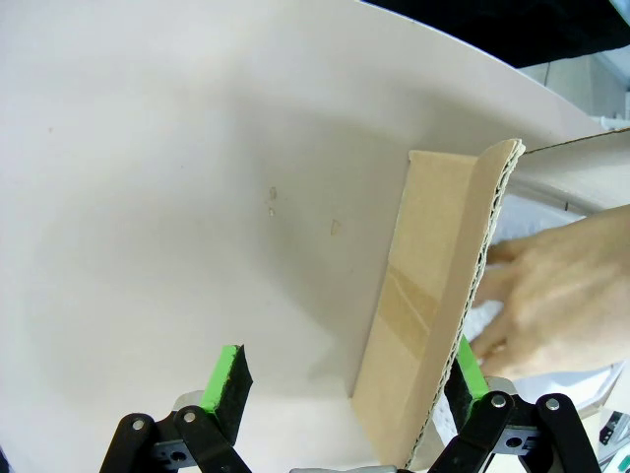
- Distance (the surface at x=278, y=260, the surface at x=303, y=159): 8 centimetres.
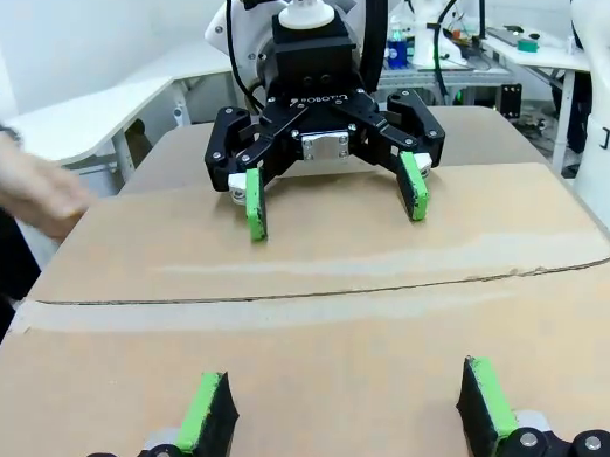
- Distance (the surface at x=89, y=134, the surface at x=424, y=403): 94 centimetres.
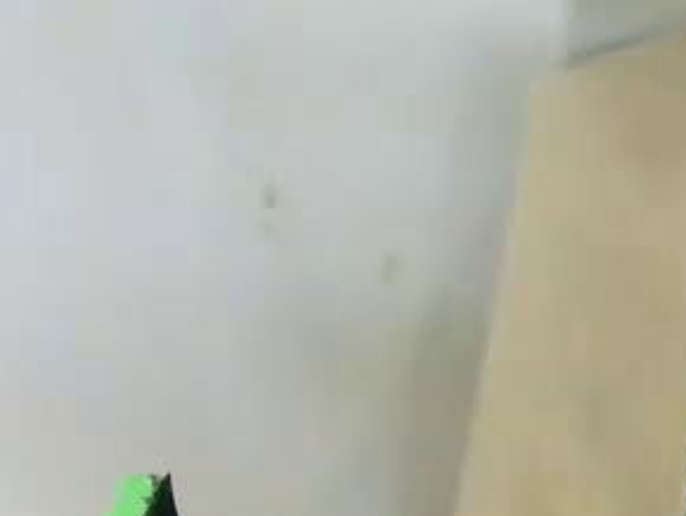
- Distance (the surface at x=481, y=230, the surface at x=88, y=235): 17 centimetres.
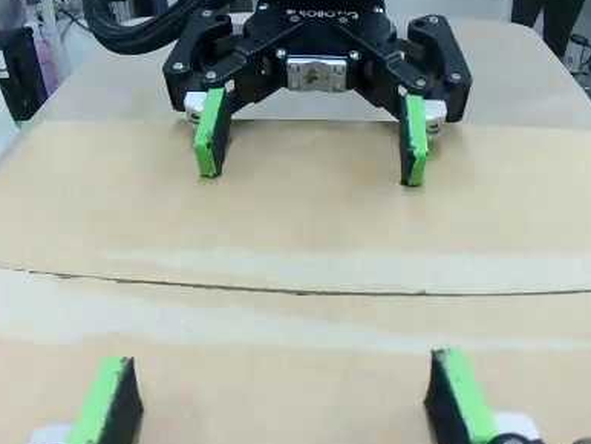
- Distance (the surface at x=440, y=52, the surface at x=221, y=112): 10 centimetres.
